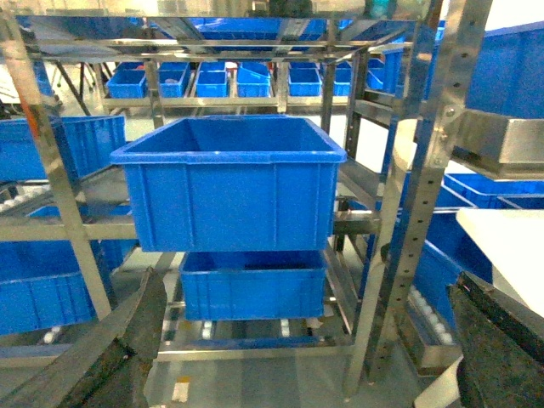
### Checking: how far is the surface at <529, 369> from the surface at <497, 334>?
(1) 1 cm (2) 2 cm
1

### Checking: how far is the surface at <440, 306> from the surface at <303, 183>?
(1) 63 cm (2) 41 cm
1

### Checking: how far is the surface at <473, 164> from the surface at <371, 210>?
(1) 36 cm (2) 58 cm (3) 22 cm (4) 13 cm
3

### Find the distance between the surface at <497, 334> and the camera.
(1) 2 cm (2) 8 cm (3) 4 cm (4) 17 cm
2

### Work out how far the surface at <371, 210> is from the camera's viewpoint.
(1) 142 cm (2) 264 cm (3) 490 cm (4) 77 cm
4

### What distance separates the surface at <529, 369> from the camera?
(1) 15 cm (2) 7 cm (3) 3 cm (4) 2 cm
2

